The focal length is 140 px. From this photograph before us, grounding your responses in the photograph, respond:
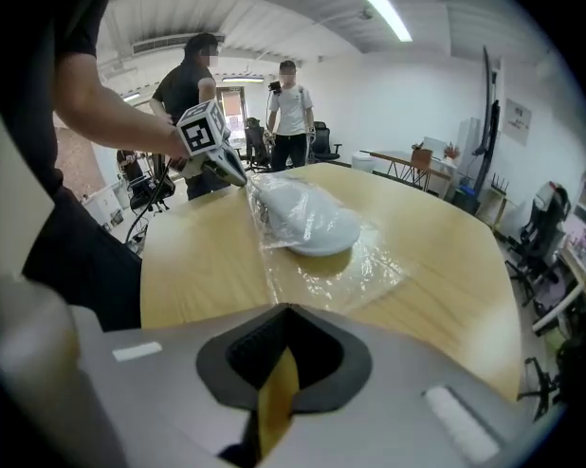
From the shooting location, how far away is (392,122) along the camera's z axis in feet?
6.723

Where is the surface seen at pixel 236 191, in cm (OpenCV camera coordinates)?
(-13.6, -10.2, 32.5)

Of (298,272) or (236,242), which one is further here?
(236,242)

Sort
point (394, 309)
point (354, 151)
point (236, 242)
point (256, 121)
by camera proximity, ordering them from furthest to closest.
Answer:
point (354, 151)
point (256, 121)
point (236, 242)
point (394, 309)

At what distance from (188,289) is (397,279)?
0.730 ft

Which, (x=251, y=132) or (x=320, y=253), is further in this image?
(x=251, y=132)

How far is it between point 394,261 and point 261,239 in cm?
16.9

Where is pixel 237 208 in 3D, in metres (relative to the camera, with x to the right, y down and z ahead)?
(-0.104, -0.047, 0.256)

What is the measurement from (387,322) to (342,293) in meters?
0.047

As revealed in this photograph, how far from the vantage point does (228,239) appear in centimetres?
18.9

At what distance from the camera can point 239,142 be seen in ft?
12.812

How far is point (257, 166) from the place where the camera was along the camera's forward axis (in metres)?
2.653

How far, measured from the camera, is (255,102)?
371.0 cm

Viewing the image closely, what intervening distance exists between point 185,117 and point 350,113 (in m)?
3.787

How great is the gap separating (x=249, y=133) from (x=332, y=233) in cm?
285.1

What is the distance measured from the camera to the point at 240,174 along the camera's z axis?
0.322m

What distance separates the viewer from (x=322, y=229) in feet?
0.537

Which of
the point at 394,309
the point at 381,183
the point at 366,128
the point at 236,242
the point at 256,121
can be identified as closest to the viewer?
the point at 394,309

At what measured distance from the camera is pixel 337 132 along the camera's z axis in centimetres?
299.7

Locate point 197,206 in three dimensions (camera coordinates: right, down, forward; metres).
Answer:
(-0.213, -0.063, 0.281)

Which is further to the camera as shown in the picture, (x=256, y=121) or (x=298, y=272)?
(x=256, y=121)

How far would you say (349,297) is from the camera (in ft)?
0.390

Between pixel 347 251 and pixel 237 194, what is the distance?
0.870 ft
